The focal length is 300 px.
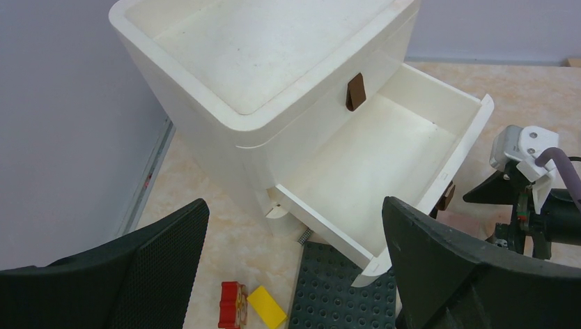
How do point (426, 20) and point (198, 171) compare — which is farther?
point (426, 20)

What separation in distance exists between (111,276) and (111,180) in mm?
491

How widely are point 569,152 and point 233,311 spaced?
55.9 centimetres

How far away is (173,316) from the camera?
106 millimetres

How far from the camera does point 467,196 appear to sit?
419 millimetres

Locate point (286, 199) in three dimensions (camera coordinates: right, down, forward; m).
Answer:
(-0.004, 0.036, 0.317)

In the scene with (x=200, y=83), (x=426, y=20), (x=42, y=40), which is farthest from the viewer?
(x=426, y=20)

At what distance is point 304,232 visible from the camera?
17.28 inches

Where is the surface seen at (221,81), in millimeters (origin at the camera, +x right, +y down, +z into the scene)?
(-61, -75, 271)

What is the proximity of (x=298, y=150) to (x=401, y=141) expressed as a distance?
178mm

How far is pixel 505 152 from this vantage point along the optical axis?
0.266 metres

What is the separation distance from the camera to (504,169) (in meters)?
0.275

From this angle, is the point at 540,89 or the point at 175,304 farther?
the point at 540,89

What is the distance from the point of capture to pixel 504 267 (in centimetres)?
6.4

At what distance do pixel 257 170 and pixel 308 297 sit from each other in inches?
8.01

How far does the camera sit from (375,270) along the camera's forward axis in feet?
0.870

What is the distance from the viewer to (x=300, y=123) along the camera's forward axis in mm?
268

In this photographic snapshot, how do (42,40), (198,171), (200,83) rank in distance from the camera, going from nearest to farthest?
(200,83)
(42,40)
(198,171)

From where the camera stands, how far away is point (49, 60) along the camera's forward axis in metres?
0.371

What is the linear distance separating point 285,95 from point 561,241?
308mm

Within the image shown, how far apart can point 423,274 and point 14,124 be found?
43.4 cm

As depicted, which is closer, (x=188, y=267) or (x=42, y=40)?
(x=188, y=267)

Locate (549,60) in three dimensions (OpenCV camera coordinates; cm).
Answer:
(52.8, -21.1, 60.0)
